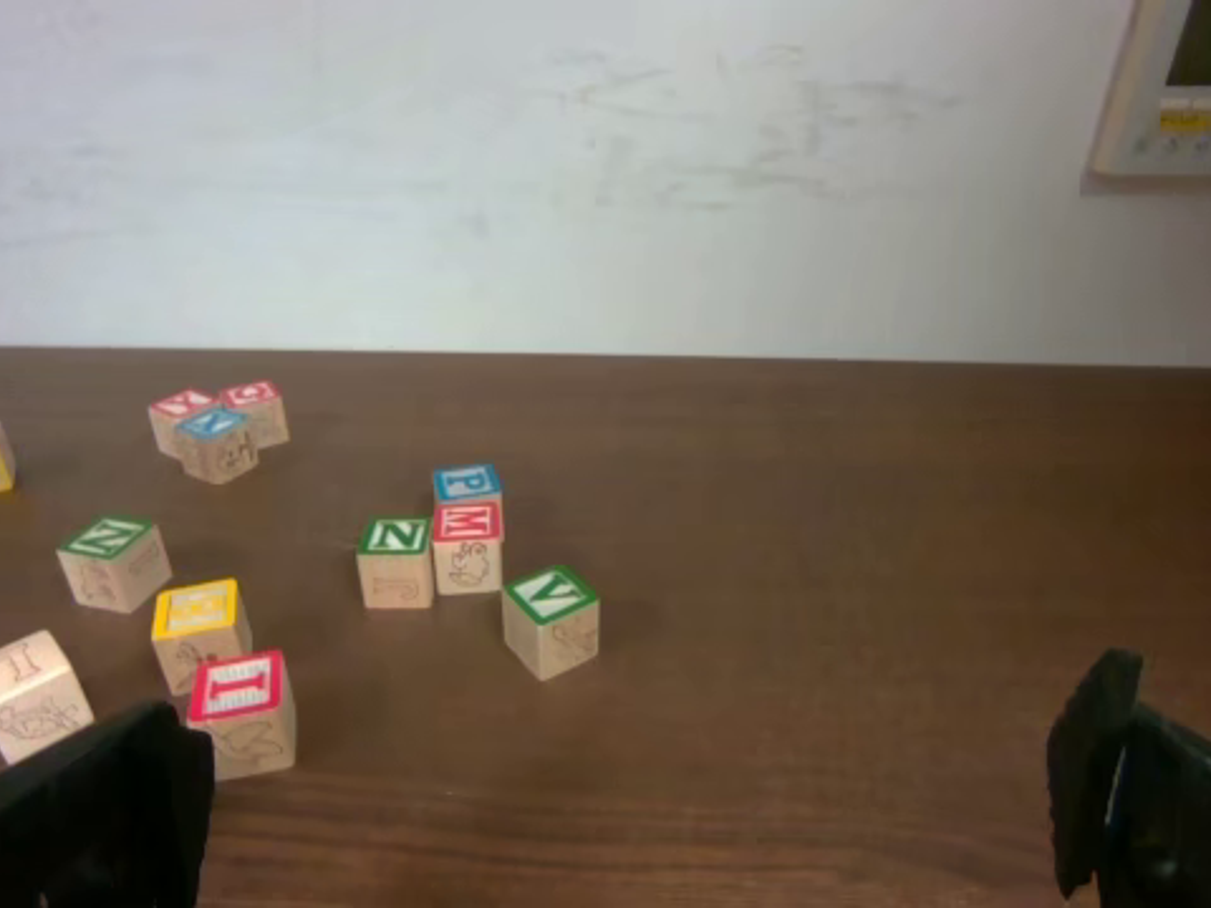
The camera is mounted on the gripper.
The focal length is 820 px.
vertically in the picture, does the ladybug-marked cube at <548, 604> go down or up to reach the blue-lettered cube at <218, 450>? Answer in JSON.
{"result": "up"}
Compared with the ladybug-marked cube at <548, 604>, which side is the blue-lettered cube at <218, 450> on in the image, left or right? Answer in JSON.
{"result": "left"}
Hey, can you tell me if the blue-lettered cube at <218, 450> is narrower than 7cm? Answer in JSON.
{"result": true}
